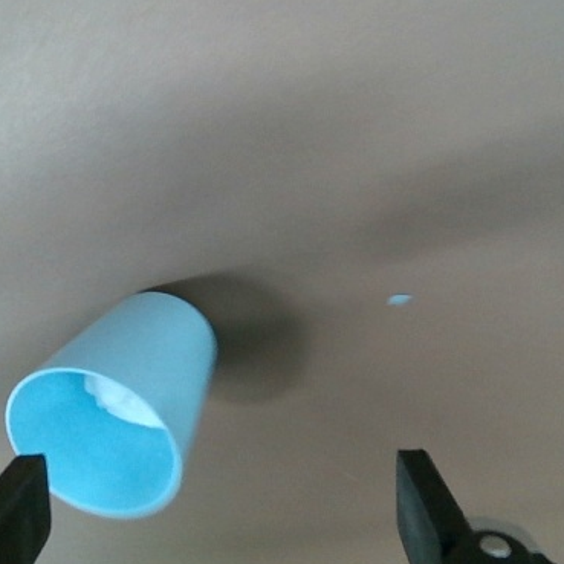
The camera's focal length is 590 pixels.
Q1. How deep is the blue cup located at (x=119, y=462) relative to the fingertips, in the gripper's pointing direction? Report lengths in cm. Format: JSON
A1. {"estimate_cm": 8.2}

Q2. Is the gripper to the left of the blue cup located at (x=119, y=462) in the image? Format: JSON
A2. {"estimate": false}

